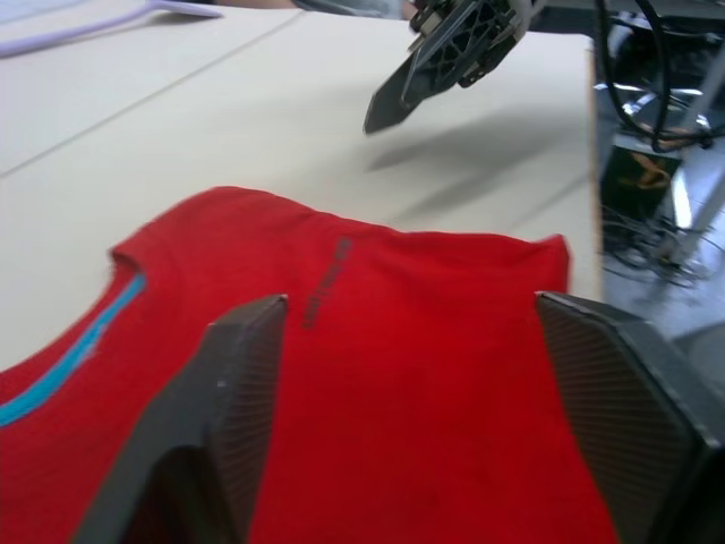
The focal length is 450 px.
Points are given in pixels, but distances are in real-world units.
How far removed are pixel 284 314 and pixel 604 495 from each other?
7.0 cm

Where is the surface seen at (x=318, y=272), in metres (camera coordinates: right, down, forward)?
(-0.022, 0.000, 0.227)

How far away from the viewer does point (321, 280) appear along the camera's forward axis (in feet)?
0.729

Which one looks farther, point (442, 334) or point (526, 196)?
point (526, 196)

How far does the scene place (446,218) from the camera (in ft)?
0.867

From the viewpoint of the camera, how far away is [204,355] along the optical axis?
0.070 meters

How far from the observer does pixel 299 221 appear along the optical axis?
0.855ft

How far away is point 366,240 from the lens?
24.6cm

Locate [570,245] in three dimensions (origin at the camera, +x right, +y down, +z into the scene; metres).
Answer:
(0.115, -0.015, 0.245)

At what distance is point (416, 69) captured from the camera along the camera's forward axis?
249 millimetres

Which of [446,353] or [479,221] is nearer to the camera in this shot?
[446,353]

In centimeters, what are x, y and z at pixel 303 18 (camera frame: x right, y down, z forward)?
(-8.6, -36.9, 64.6)

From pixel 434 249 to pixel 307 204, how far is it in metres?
0.090

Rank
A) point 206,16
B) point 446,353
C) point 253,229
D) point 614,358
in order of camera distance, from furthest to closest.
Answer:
point 206,16 > point 253,229 > point 446,353 > point 614,358

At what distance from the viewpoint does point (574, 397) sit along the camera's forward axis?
0.085m

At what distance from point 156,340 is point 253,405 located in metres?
0.145

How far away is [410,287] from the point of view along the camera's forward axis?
217 millimetres

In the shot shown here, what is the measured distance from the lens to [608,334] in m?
0.072

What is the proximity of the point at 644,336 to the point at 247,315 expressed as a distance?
0.220ft

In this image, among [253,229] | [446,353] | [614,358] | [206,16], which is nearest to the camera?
[614,358]

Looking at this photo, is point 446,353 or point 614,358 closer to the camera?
point 614,358

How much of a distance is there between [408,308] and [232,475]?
5.90 inches

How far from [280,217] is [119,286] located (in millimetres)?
93
